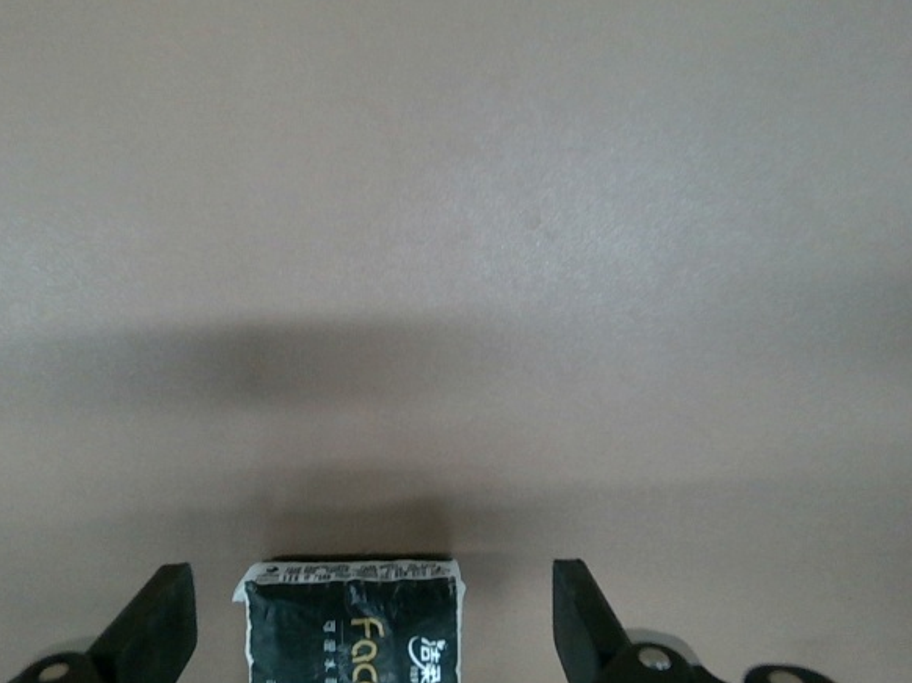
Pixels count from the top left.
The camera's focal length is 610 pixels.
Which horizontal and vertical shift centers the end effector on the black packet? 0.8 cm left and 3.4 cm down.
